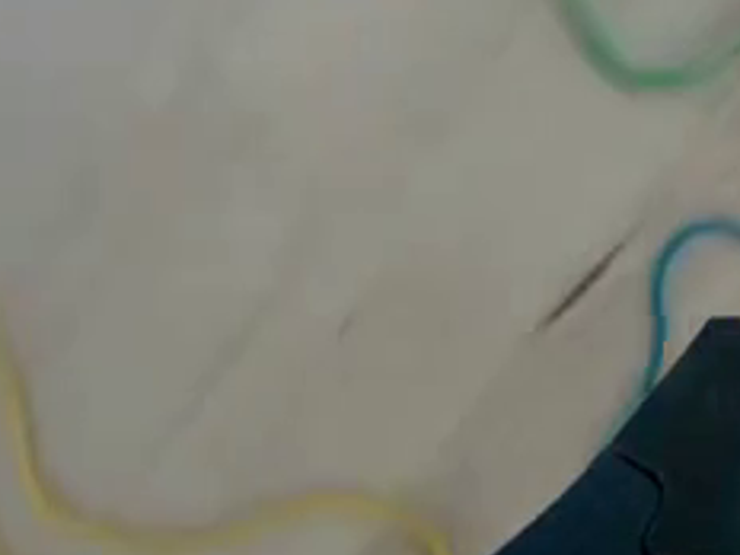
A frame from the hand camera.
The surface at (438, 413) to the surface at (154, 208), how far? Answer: It's about 0.076 metres.
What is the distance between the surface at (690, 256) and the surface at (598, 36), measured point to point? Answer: Estimated: 0.057 metres.
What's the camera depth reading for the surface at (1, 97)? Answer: 0.240 metres from the camera.
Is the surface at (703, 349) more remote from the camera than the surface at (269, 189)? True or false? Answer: false
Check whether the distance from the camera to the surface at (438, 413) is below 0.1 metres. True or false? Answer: false
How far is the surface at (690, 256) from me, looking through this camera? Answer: That's 0.237 metres.
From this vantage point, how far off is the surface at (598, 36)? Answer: 0.236 metres or so.
